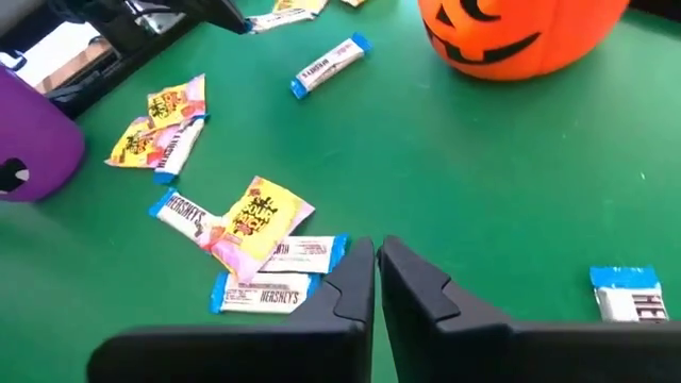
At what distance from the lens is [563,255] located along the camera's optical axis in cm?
21.9

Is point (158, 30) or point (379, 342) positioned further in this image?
point (158, 30)

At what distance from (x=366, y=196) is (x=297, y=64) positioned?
200 mm

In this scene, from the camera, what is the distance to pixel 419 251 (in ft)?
0.81

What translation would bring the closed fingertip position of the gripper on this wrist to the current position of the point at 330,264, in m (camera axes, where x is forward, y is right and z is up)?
(0.147, -0.022, -0.036)

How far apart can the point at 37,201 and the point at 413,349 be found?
1.722 feet

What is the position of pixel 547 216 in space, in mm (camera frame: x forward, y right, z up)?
(234, 137, -17)

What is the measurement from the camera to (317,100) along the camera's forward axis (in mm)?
356

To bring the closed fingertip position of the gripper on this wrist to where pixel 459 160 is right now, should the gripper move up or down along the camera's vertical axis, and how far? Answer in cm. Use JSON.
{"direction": "up", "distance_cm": 4.3}

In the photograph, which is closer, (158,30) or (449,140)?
(449,140)

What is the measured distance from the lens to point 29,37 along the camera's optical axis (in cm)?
65.2

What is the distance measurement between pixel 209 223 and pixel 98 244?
0.457ft

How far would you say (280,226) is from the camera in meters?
0.28

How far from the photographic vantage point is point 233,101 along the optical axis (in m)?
0.40

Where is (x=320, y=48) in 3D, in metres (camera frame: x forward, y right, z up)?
(0.395, -0.029, 0.164)

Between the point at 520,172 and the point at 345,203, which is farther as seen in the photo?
the point at 345,203

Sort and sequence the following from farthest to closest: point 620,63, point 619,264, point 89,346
point 89,346 → point 620,63 → point 619,264

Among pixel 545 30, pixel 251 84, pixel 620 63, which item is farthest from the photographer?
pixel 251 84

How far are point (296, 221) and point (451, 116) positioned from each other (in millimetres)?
160

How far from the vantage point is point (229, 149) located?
360 mm

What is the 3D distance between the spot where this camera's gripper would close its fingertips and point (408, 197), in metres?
0.17

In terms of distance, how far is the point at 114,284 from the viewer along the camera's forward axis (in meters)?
0.32

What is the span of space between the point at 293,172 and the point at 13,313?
0.32 m

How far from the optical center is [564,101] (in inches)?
10.68

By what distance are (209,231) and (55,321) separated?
0.17m

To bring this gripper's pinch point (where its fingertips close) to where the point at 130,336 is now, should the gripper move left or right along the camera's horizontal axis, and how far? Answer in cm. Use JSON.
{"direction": "left", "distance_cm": 3.1}

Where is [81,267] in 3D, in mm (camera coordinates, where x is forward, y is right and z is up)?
(342, -266, -77)
